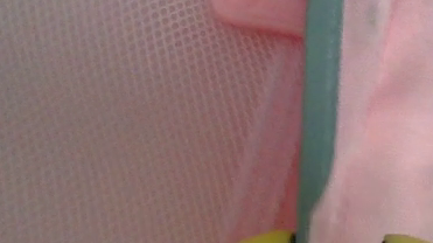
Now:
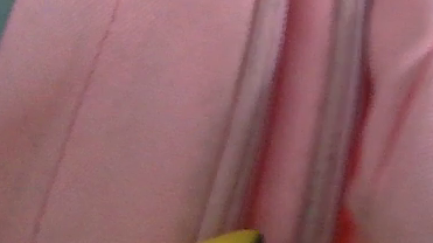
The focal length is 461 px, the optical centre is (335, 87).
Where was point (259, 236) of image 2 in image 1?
on the gripper
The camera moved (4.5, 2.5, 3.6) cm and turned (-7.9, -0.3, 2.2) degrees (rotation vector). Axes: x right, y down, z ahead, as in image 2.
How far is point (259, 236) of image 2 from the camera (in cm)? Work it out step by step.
Match in image 1: it moves with the camera, so can't triangulate
Depth ≈ 9.2 cm
